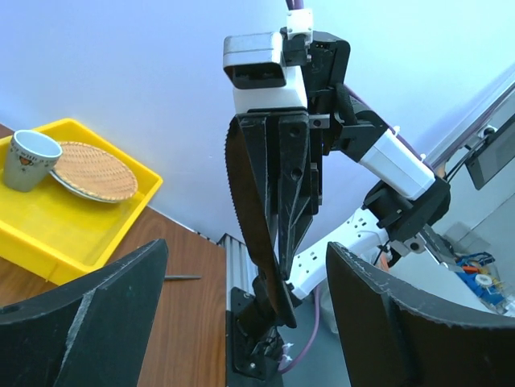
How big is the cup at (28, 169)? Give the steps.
Physical size ≈ 10.4 cm
Opposite edges: (21, 191), (40, 133)
Size in pixels = √((40 − 21)² + (191 − 133)²) = 61 px
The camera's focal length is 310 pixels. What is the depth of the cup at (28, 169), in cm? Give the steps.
Distance = focal length × physical size / size in pixels = 310 × 10.4 / 61 = 52.9 cm
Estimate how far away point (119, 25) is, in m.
0.626
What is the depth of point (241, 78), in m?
0.235
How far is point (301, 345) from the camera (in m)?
0.709
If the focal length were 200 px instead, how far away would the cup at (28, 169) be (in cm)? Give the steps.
Distance = focal length × physical size / size in pixels = 200 × 10.4 / 61 = 34.1 cm
